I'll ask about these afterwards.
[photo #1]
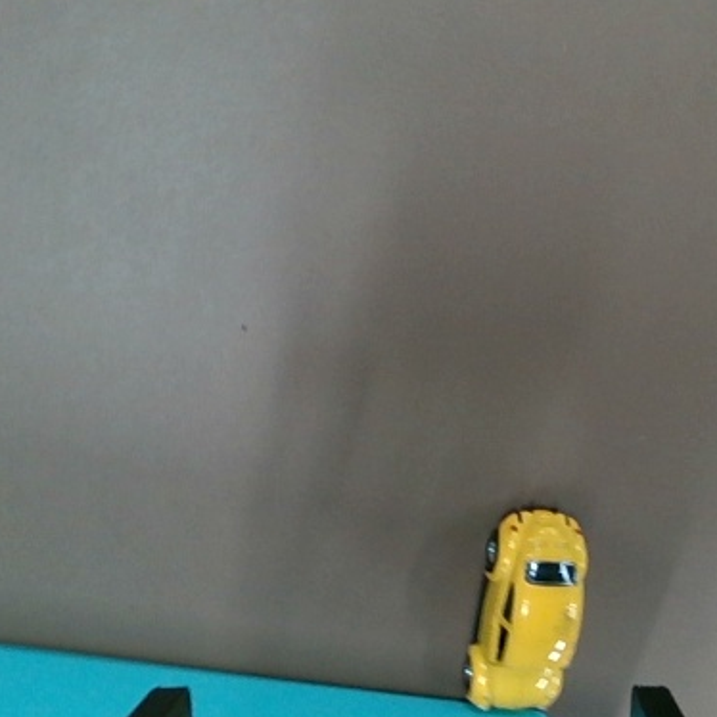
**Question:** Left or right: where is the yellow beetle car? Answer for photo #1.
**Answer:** right

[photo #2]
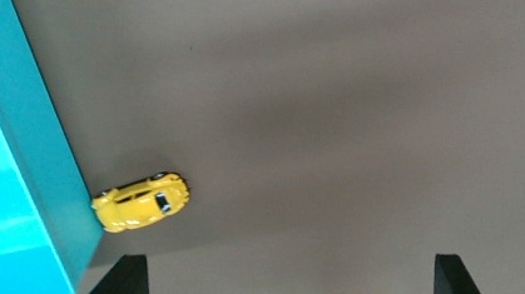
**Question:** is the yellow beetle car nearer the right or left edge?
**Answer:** left

